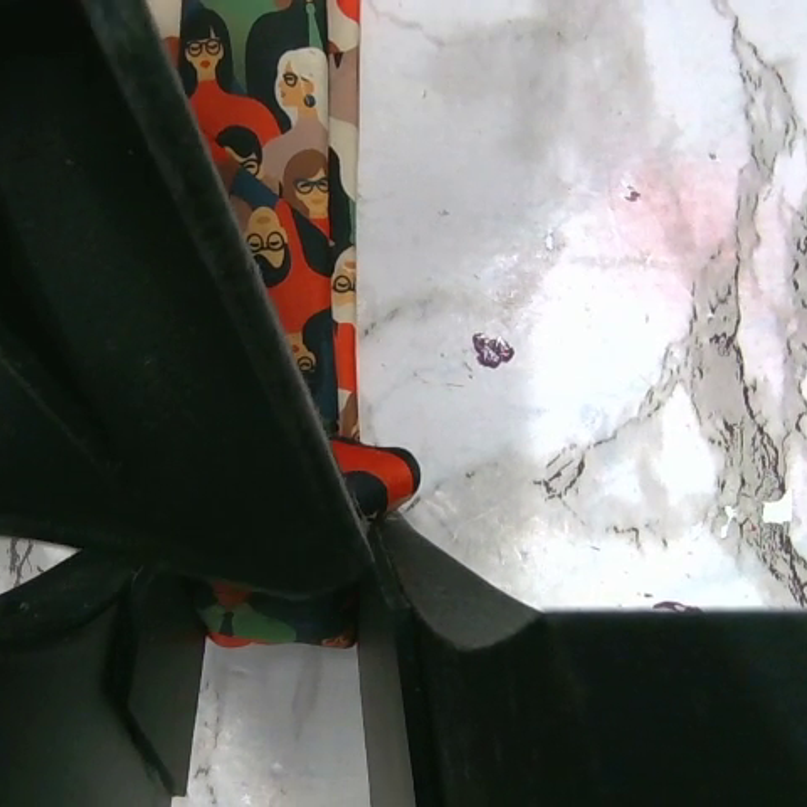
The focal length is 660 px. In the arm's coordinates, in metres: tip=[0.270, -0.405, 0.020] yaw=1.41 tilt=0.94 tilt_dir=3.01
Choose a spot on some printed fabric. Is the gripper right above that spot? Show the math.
Printed fabric: at (266, 66)
Spot straight below the gripper: (282, 494)
Offset right in the picture ≈ -0.002 m
Offset up in the picture ≈ 0.096 m
Picture right, in the arm's axes = (cos(yaw), sin(yaw)) = (cos(1.41), sin(1.41)) = (0.160, 0.987)
Picture up, in the arm's axes = (-sin(yaw), cos(yaw)) = (-0.987, 0.160)
Move = offset right × picture right + offset up × picture up = -0.002 × (0.160, 0.987) + 0.096 × (-0.987, 0.160) = (-0.095, 0.013) m
New position = tip + move = (0.270, -0.405) + (-0.095, 0.013) = (0.175, -0.392) m
Distance to move = √((-0.095)² + 0.013²) = 0.096 m
Lined up (within 0.02 m)? 0.096 ≥ 0.02, so no
